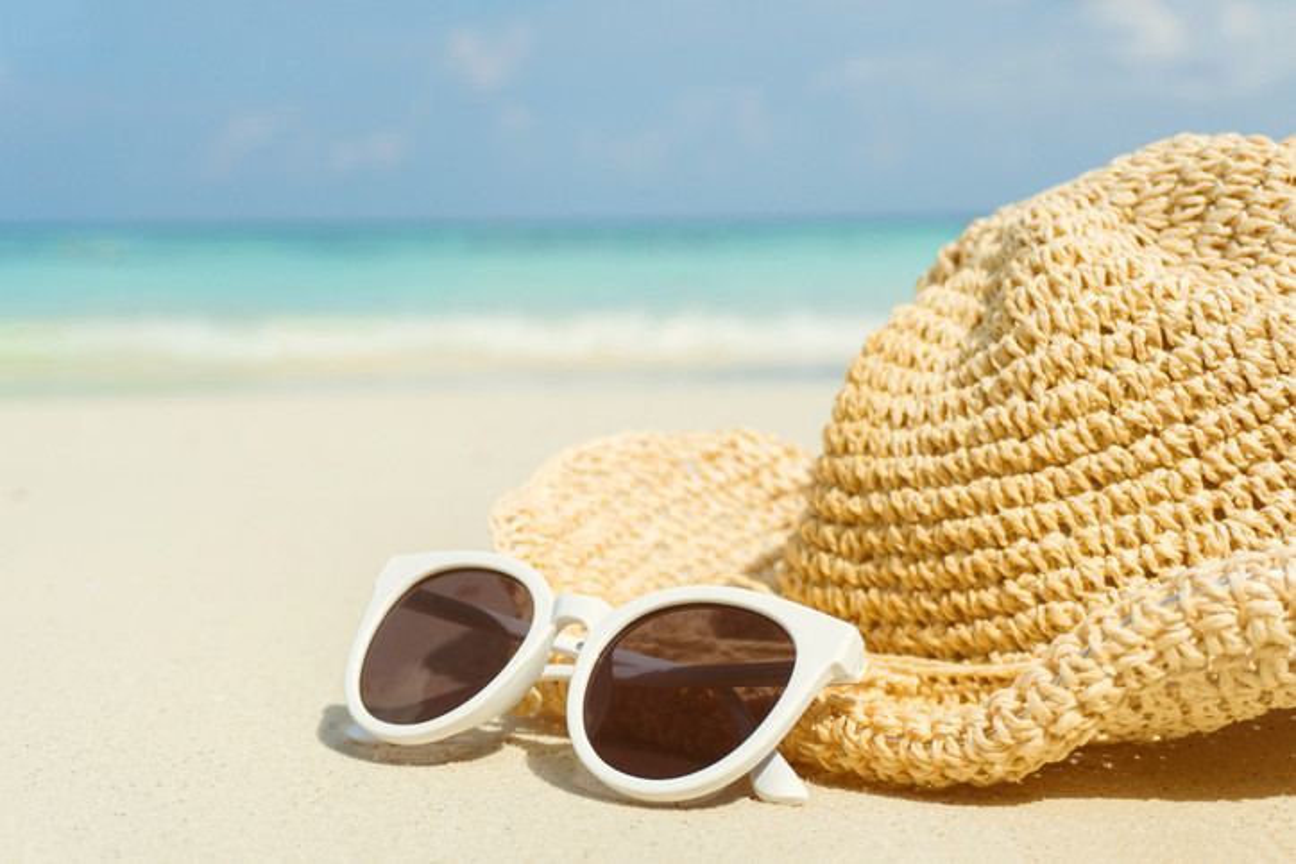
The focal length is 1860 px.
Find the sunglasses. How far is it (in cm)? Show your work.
Pixel: (622, 675)
Edge pixels: (357, 639), (858, 678)
Size in the image = √((858 − 357)² + (678 − 639)²) = 503 px
Actual size ≈ 13.1 cm
Depth = focal length × actual size ÷ size in the image = 1860 × 13.1 ÷ 503 = 48.4 cm
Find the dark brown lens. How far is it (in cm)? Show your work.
Pixel: (684, 687)
Edge pixels: (589, 741), (786, 632)
Size in the image = √((786 − 589)² + (741 − 632)²) = 225 px
Actual size ≈ 5.8 cm
Depth = focal length × actual size ÷ size in the image = 1860 × 5.8 ÷ 225 = 47.9 cm
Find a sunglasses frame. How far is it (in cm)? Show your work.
Pixel: (602, 626)
Edge pixels: (355, 641), (856, 680)
Size in the image = √((856 − 355)² + (680 − 641)²) = 503 px
Actual size ≈ 13.0 cm
Depth = focal length × actual size ÷ size in the image = 1860 × 13.0 ÷ 503 = 48.1 cm
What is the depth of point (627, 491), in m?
0.633
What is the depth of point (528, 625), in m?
0.498
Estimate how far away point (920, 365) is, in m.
0.526
